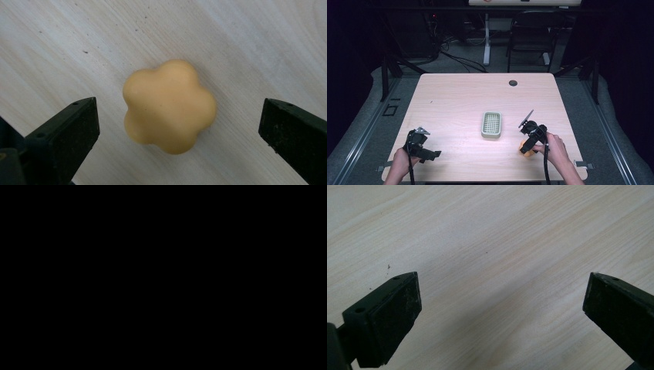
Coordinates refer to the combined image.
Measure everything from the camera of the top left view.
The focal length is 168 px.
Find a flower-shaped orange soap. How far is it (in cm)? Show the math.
Location: (170, 105)
Endpoints: (140, 70), (192, 147)
Apparent span = √((192 - 140)² + (147 - 70)²) = 93 px
Real span ≈ 6.1 cm
Depth = focal length × real span / apparent span = 168 × 6.1 / 93 = 11.0 cm
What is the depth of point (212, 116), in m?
0.106
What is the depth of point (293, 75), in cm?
13.1
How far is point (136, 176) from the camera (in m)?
0.151
